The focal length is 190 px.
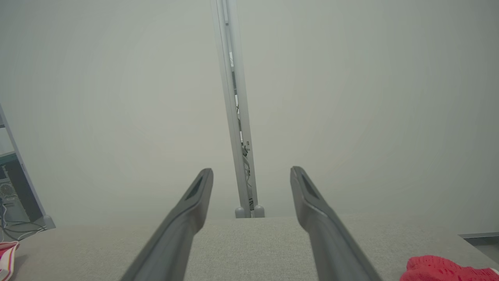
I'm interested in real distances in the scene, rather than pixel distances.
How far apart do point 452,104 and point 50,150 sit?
1.49 metres

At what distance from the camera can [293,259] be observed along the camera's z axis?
0.32 m

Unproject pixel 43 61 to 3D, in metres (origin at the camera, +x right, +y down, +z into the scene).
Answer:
(-0.771, -0.359, 0.685)

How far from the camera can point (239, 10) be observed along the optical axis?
57.5 cm

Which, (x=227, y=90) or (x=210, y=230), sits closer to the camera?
(x=210, y=230)

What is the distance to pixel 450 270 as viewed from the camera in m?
0.20

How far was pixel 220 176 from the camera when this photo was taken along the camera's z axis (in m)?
0.74

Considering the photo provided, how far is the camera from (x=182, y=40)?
617 mm

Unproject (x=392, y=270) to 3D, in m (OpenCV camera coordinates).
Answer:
(0.214, 0.168, 0.275)

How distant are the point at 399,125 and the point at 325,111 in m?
0.24

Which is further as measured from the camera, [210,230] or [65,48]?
[65,48]

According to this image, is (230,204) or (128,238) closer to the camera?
(128,238)

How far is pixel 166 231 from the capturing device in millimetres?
68

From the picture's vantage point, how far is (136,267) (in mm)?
56

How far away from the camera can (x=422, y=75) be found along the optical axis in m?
0.56

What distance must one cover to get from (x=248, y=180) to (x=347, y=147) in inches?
14.62

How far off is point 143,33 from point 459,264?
3.096 ft
